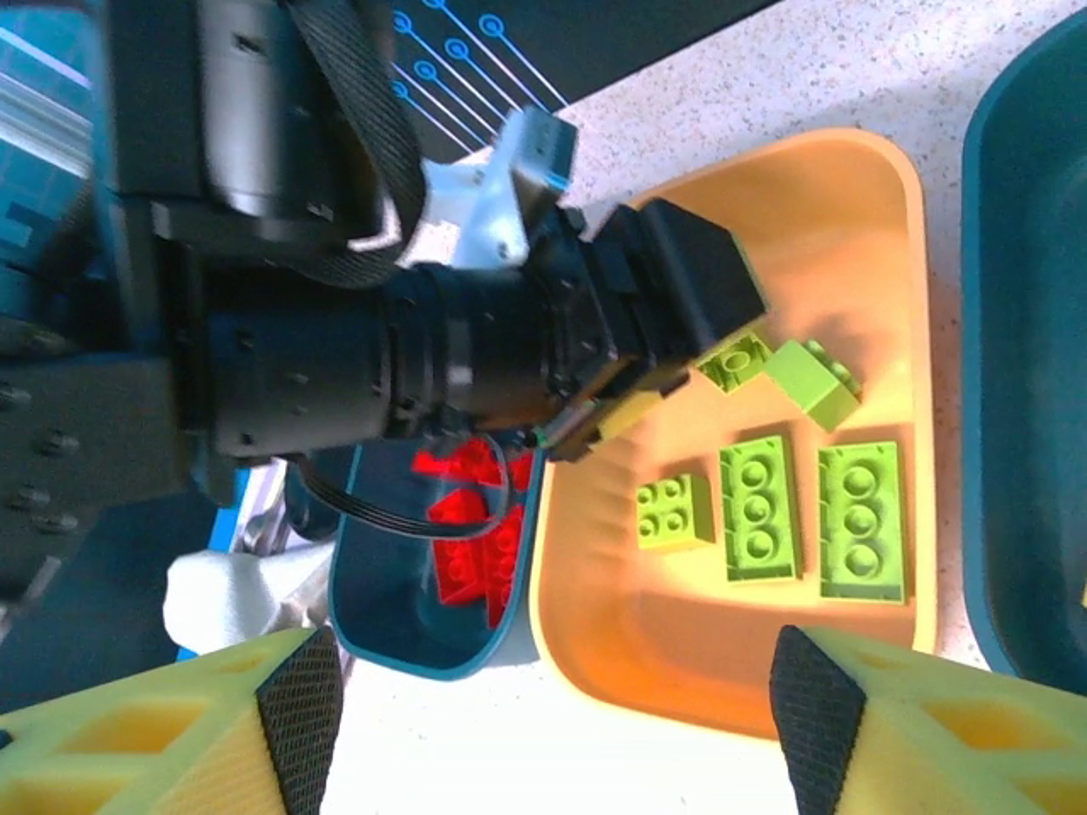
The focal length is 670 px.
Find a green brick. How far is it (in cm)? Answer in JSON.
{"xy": [861, 535], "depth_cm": 26.3}
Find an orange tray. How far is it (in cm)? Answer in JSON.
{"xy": [647, 632], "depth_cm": 32.3}
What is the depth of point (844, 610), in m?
0.268
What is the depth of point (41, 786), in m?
0.057
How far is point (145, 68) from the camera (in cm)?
13.8
